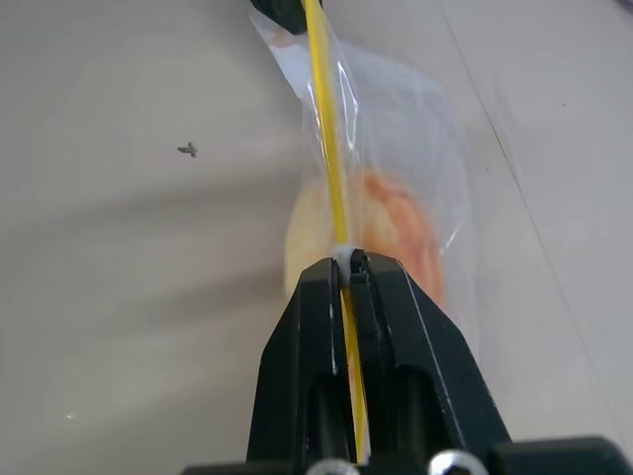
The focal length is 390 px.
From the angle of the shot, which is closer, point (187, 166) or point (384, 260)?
point (384, 260)

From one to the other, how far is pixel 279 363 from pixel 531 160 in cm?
26.5

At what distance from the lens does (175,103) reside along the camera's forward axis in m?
0.178

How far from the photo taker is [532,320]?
0.775ft

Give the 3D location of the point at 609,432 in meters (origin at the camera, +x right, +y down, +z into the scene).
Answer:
(0.188, 0.123, 0.244)

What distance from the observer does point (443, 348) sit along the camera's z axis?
0.065 m

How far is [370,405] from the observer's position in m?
0.065

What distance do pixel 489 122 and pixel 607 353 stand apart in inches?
6.88

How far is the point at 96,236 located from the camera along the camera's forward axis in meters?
0.154

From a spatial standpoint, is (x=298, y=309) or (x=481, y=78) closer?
(x=298, y=309)

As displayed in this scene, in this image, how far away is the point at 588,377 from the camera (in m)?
0.247

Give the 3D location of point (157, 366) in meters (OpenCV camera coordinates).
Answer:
(-0.060, 0.050, 0.151)

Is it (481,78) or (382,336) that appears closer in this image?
(382,336)

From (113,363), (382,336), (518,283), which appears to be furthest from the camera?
(518,283)

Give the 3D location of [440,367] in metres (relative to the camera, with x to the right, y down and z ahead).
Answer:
(0.020, 0.021, 0.062)

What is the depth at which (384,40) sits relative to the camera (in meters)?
0.231

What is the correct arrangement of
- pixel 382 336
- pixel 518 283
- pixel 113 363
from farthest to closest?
pixel 518 283
pixel 113 363
pixel 382 336

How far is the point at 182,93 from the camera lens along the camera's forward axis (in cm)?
18.1

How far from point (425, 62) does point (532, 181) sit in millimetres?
108

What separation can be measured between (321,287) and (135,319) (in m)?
0.105

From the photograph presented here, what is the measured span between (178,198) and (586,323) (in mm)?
266

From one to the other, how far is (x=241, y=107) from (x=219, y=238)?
2.65 inches

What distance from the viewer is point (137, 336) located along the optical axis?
0.497 ft
